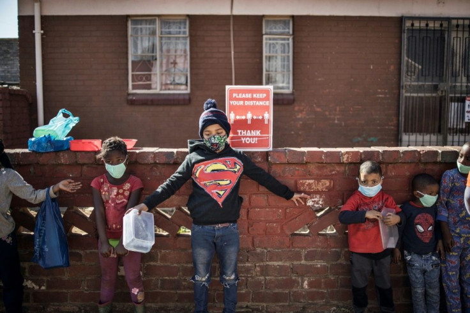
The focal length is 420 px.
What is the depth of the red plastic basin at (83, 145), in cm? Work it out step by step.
Opposite edges: (69, 145), (101, 145)
Actual size ≈ 26.5 cm
Apparent size = 101 − 69 = 32 px
Distance = focal length × actual size / apparent size = 420 × 26.5 / 32 = 347.8 cm
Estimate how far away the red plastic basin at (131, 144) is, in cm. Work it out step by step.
Opposite edges: (122, 140), (137, 140)
Actual size ≈ 12.8 cm
Apparent size = 137 − 122 = 15 px
Distance = focal length × actual size / apparent size = 420 × 12.8 / 15 = 358.4 cm
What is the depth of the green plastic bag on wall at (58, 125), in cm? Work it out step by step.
Opposite edges: (33, 137), (69, 110)
Actual size ≈ 37.2 cm
Apparent size = √((69 − 33)² + (137 − 110)²) = 45 px
Distance = focal length × actual size / apparent size = 420 × 37.2 / 45 = 347.2 cm
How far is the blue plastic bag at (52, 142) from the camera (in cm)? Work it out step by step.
Opposite edges: (27, 143), (73, 139)
Actual size ≈ 37.8 cm
Apparent size = √((73 − 27)² + (143 − 139)²) = 46 px
Distance = focal length × actual size / apparent size = 420 × 37.8 / 46 = 345.1 cm
